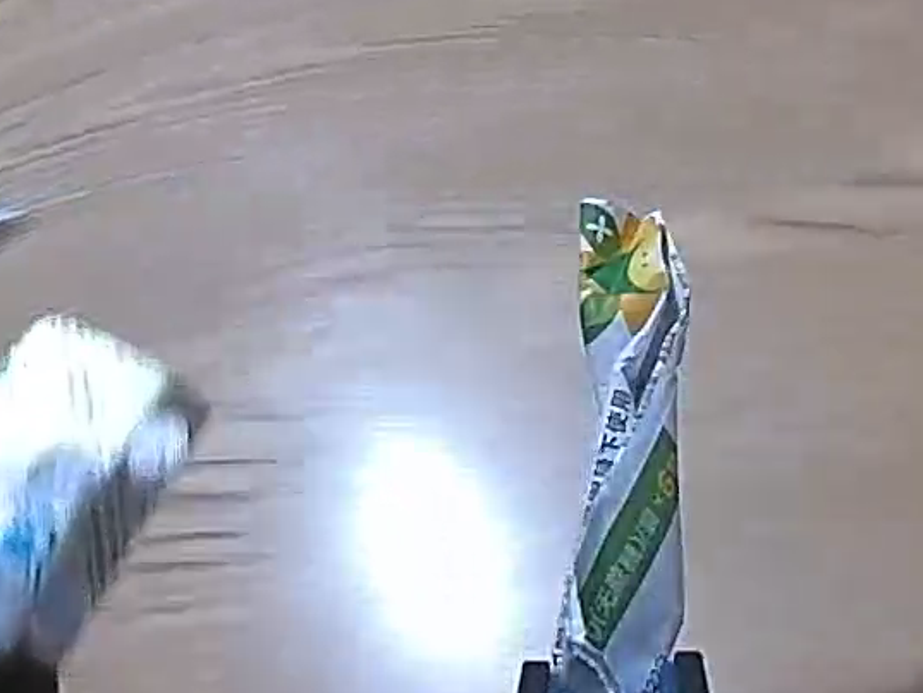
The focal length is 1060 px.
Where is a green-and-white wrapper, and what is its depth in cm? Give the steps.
Position in the image: (621, 611)
Endpoints: (572, 571), (683, 577)
Size in the image = sqrt((683 - 572)**2 + (577 - 571)**2) = 111 px
Physical size ~ 1.4 cm
Depth = focal length * physical size / size in the image = 1060 * 1.4 / 111 = 13.4 cm
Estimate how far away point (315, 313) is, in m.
0.28
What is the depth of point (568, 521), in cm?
23.5
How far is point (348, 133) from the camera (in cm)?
34.1
